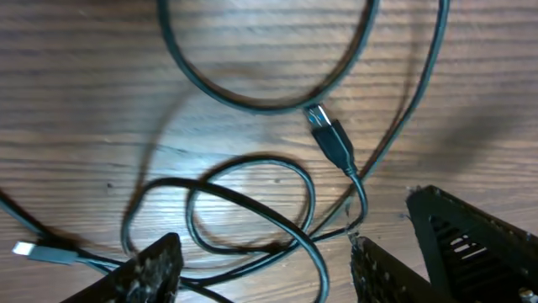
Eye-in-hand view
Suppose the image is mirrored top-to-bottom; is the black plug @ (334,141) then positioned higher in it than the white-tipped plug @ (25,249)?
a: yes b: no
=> b
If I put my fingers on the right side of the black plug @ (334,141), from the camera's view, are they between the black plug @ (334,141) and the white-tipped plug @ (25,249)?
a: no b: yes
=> a
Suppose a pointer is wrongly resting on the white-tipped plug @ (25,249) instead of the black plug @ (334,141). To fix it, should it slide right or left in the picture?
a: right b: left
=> a
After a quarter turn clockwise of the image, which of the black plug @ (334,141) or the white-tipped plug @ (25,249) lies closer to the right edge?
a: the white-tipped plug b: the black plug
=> b
